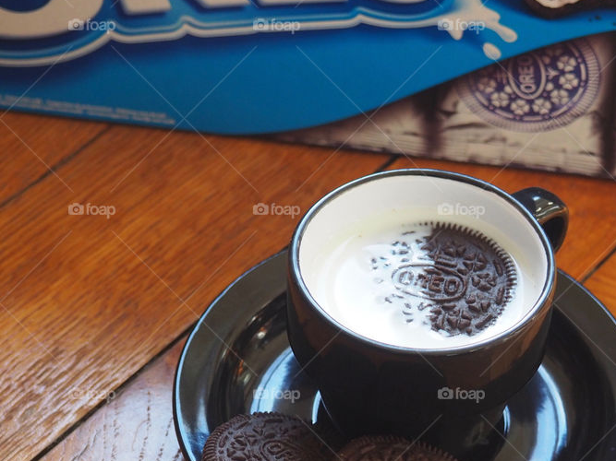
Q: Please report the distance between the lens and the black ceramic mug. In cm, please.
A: 40.8 cm, roughly.
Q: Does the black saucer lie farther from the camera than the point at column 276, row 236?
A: nope
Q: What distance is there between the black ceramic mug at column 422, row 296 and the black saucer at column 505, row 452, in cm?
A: I get 5.1 cm.
